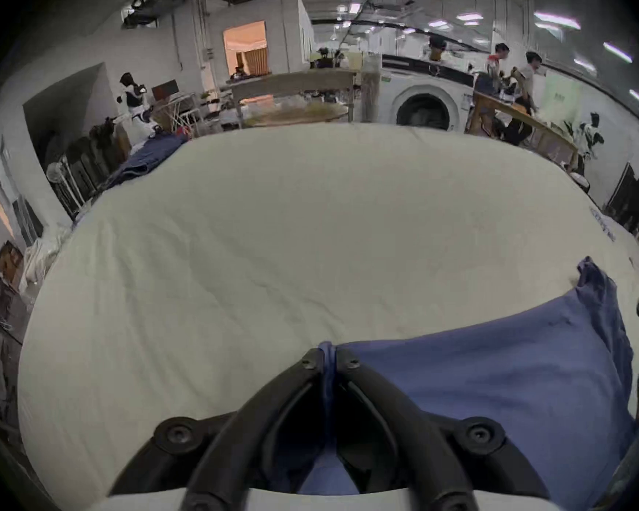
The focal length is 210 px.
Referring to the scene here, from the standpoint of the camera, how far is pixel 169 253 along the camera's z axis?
9.39 inches

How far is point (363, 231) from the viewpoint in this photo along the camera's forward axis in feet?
0.82

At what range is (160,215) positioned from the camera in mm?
296

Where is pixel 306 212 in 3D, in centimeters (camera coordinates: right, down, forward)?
(-1.8, -5.9, 27.8)

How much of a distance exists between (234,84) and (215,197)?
1089 mm

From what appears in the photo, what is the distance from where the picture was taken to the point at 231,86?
873 mm

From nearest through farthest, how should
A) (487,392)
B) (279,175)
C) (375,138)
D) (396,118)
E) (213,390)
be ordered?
1. (487,392)
2. (213,390)
3. (279,175)
4. (375,138)
5. (396,118)

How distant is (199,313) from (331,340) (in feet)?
0.44

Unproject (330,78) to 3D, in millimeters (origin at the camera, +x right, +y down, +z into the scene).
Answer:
(52, -1003, 906)

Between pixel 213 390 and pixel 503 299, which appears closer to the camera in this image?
pixel 213 390

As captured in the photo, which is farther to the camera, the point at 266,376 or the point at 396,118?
the point at 396,118

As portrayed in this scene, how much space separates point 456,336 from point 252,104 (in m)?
1.92

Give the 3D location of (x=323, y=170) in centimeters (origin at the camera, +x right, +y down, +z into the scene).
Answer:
(0.6, -15.4, 35.5)

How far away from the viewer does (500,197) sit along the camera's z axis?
302mm

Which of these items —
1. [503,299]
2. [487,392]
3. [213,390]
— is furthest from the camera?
[503,299]

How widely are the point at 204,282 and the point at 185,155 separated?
49.0 centimetres

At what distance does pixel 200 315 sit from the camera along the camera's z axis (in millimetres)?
184

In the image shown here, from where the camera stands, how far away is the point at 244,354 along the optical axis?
16.2 centimetres

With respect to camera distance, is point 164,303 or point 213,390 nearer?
point 213,390

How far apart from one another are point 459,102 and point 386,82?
18.67 inches

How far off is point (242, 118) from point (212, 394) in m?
1.61

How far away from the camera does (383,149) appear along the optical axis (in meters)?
0.42

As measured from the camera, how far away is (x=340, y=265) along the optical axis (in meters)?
0.22
